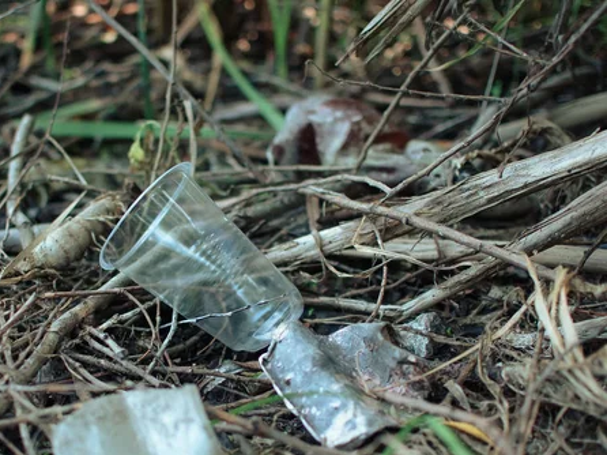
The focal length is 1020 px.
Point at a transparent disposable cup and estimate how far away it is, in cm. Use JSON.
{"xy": [200, 264], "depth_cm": 53.0}
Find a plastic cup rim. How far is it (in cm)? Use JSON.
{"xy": [134, 207], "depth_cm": 50.7}
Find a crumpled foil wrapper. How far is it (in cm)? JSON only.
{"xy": [143, 452], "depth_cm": 41.5}
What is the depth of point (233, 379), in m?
0.495
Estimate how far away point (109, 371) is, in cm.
50.5
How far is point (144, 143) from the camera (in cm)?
63.6
